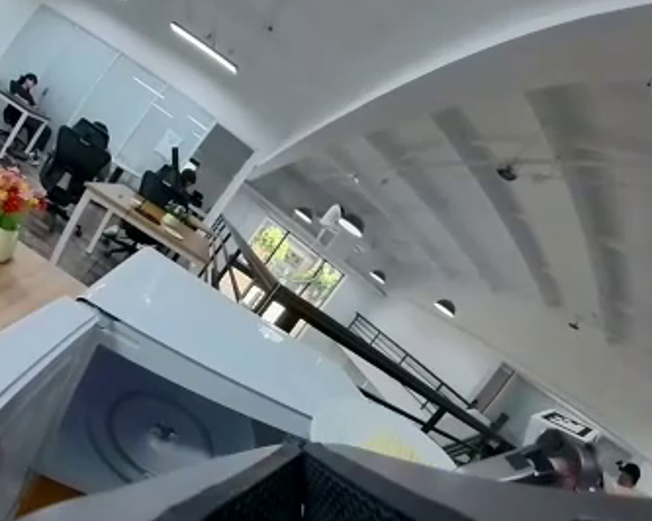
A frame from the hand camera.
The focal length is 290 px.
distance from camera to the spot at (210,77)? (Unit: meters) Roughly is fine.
4.5
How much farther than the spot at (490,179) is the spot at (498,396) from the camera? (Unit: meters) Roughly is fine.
2.1
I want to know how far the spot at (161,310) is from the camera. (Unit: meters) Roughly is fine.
0.3
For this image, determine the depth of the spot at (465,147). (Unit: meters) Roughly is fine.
3.3
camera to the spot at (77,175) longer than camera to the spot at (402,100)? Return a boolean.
True
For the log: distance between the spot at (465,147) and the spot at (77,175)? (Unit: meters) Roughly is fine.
4.0
